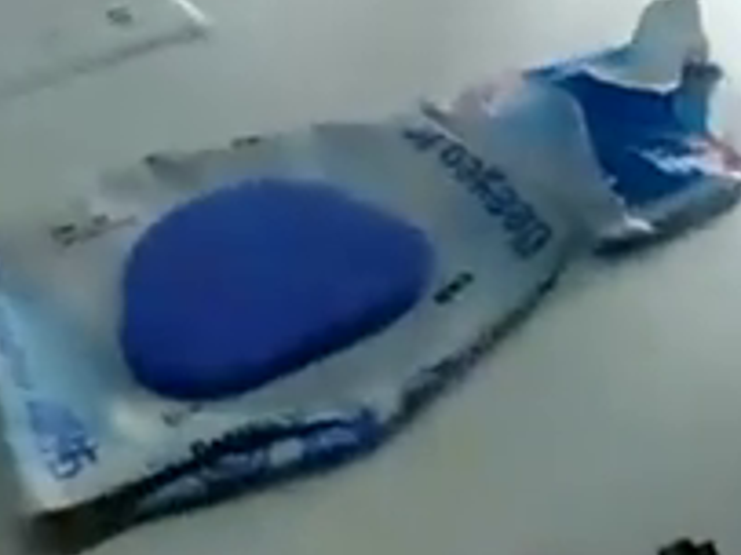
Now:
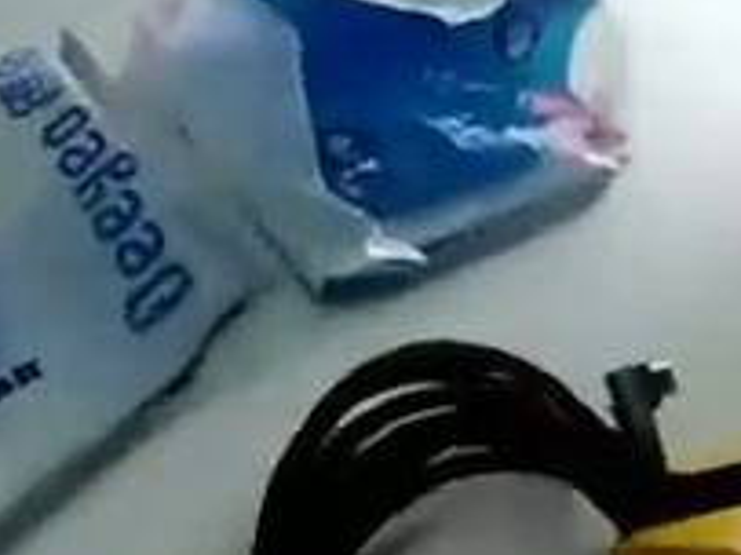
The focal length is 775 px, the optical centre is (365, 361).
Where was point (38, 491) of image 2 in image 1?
[486, 339]
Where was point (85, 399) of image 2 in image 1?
[502, 293]
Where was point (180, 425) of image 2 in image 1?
[556, 307]
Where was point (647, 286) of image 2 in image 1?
out of view
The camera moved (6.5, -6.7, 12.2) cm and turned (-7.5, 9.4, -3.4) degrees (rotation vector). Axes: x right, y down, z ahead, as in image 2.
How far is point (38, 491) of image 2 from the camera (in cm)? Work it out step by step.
Match in image 1: (486, 339)
Lens distortion: too large to triangulate
Depth ≈ 14.5 cm
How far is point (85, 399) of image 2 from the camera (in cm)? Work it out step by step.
Match in image 1: (502, 293)
Lens distortion: too large to triangulate
Depth ≈ 15.5 cm
